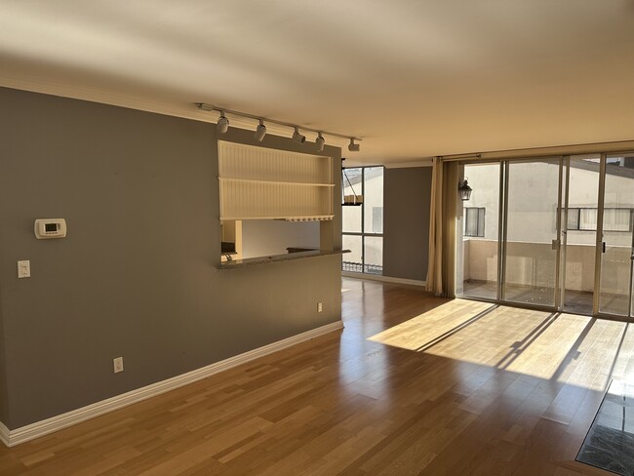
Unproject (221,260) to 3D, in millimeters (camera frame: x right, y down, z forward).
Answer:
(-931, 224, 4227)

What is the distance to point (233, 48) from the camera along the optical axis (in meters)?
2.24

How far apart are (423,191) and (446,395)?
501cm

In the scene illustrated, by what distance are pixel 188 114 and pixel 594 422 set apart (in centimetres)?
395

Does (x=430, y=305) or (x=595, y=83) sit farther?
(x=430, y=305)

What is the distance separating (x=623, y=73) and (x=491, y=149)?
370 cm

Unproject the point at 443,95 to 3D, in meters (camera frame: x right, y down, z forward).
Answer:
(0.92, -1.05, 3.16)

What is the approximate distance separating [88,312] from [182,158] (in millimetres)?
1440

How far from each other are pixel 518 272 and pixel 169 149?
5.60m

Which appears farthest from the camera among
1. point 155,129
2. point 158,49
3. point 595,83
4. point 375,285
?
point 375,285

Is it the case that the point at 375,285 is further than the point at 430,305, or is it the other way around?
the point at 375,285

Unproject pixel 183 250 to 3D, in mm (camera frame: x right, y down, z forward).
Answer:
(-1153, 106, 3736)

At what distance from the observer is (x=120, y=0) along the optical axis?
1711 millimetres

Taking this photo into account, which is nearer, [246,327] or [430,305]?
[246,327]

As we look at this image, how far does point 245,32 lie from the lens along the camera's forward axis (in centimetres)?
204

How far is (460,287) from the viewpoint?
7.50 meters

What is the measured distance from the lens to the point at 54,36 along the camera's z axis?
6.75 ft

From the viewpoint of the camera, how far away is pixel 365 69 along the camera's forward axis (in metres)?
2.58

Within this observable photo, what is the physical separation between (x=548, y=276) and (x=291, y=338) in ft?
13.7

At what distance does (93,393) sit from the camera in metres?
3.21

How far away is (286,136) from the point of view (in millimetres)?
4684

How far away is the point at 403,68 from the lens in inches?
101

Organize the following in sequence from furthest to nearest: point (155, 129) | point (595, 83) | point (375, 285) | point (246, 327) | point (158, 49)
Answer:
point (375, 285) → point (246, 327) → point (155, 129) → point (595, 83) → point (158, 49)
